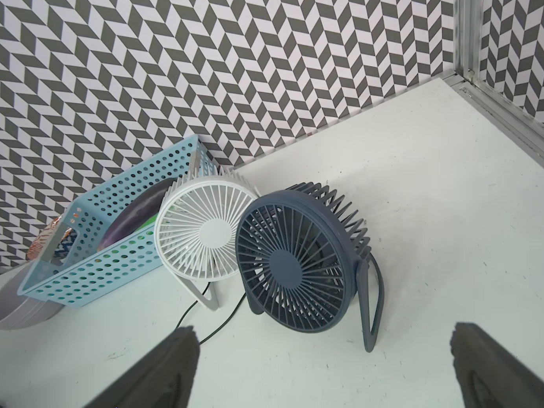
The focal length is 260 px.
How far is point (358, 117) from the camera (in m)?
0.511
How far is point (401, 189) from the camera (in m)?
0.373
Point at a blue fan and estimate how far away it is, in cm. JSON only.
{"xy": [296, 258], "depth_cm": 23.1}
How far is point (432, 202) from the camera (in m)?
0.343
